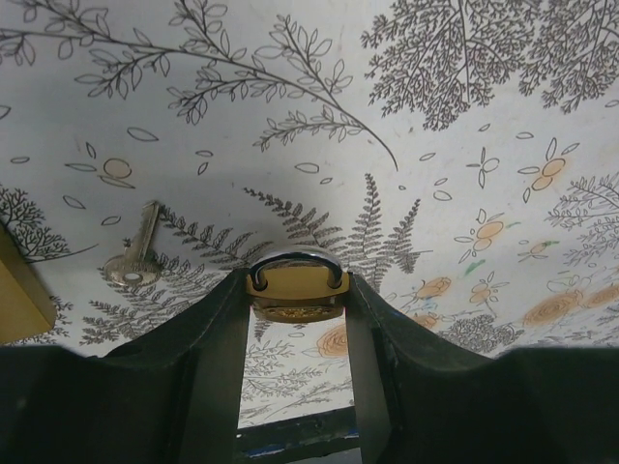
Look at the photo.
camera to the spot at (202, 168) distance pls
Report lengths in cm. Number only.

11.8

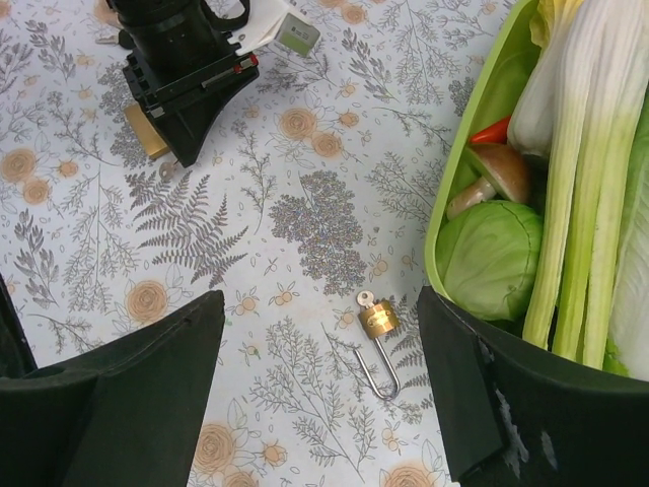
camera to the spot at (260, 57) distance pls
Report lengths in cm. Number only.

45.4

